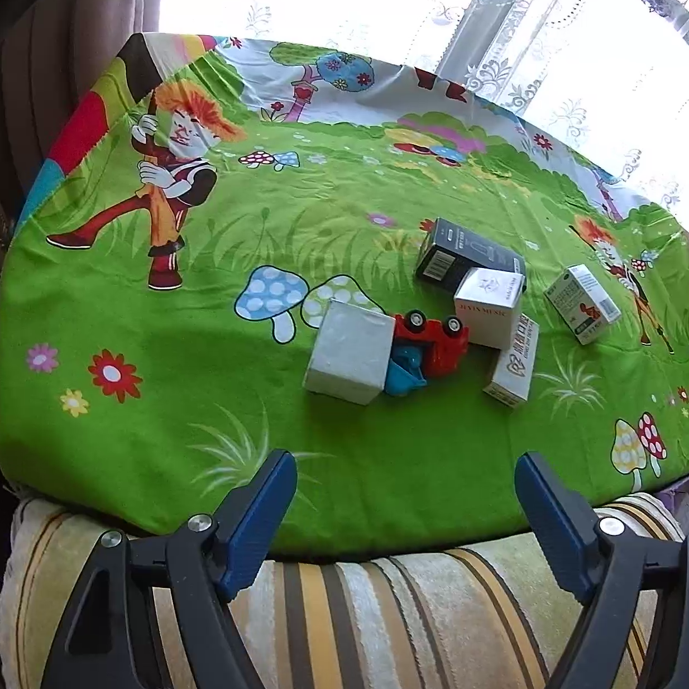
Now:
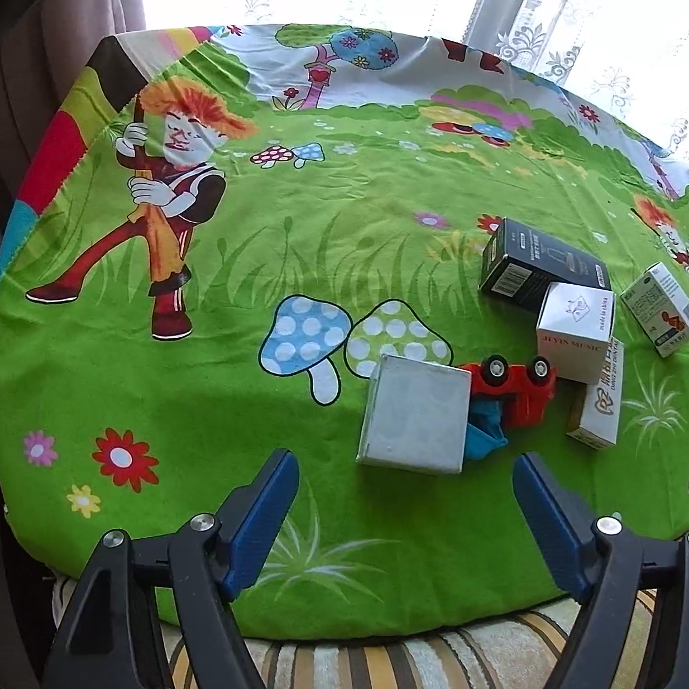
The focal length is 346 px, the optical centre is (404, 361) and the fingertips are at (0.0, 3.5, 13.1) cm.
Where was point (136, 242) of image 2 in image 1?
[141, 213]
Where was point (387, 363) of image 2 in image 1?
[332, 306]
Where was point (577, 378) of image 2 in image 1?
[492, 345]
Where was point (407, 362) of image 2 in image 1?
[346, 307]
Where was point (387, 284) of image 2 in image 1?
[339, 263]
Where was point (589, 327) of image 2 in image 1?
[497, 297]
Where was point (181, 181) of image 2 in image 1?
[180, 170]
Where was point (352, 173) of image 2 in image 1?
[320, 179]
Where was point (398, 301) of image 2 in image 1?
[347, 276]
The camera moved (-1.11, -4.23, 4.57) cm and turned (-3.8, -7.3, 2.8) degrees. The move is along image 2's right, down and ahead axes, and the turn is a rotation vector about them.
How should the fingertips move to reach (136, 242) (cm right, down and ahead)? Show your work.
In image 1: (141, 213)
Lens distortion: too large to triangulate
Depth by eye ≈ 16.6 cm
Right of the camera ≈ -17.6 cm
Down from the camera ≈ -7.8 cm
Offset = (right, down, depth) - fingertips = (-17.6, -7.8, 16.6) - (0.0, 3.5, 13.1) = (-17.6, -11.3, 3.5) cm
Between the fingers? no
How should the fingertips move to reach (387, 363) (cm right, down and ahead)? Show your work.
In image 1: (332, 306)
Lens distortion: small
Corrected for the turn = (332, 306) rotated by (3.8, 7.3, -2.8) degrees = (373, 286)
Parallax in y = 286 - 363 = -77 px
Pixels from centre = 286 - 361 = -75 px
Depth = (focal length · move down - pixels from centre · move ahead) / parallax = (346 · (-4.23) - (-75) · 4.57) / (-77) = (-1463.58 - (-342.75)) / (-77) = -1120.83 / (-77) = 14.6 cm
Right of the camera = (x - centre x) · depth / focal length = (387 - 404) · 14.6 / 346 = -0.7 cm
Down from the camera = (y - centre y) · depth / focal length = (363 - 361) · 14.6 / 346 = 0.1 cm
Offset = (right, down, depth) - fingertips = (-0.7, 0.1, 14.6) - (0.0, 3.5, 13.1) = (-0.7, -3.4, 1.5) cm
Between the fingers? no
